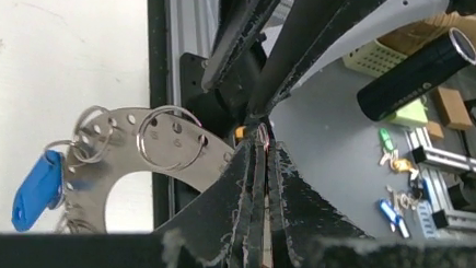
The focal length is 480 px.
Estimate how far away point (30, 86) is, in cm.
48.6
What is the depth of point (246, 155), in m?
0.12
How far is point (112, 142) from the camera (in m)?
0.19
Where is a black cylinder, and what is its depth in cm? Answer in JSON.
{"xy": [431, 66], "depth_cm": 78.1}
